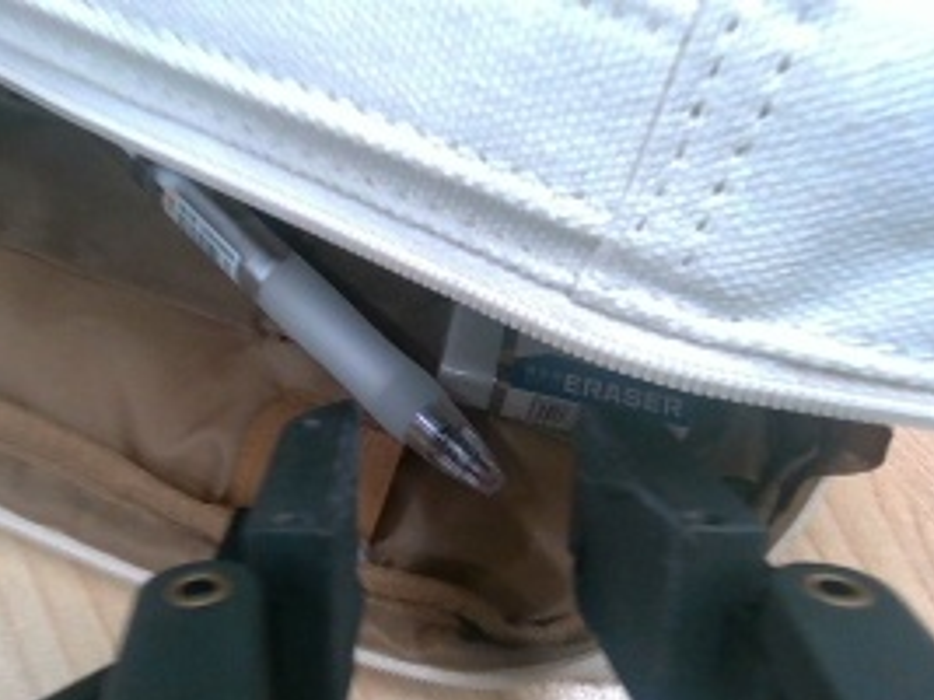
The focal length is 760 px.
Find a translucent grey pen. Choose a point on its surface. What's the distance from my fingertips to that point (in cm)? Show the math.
Where the fingertips would meet: pixel (461, 463), depth ~ 11.2 cm
Translucent grey pen: pixel (393, 390), depth ~ 12.4 cm
Forward = object depth - fingertip depth = 12.4 - 11.2 = 1.2 cm
Right of the fingertips ~ -1.0 cm
Down from the fingertips ~ -1.1 cm
Total distance = sqrt(forward**2 + right**2 + down**2) = sqrt(1.2**2 + (-1.0)**2 + (-1.1)**2) = 1.9 cm
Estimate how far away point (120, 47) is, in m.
0.081
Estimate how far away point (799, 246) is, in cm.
7.2
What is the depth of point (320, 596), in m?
0.072
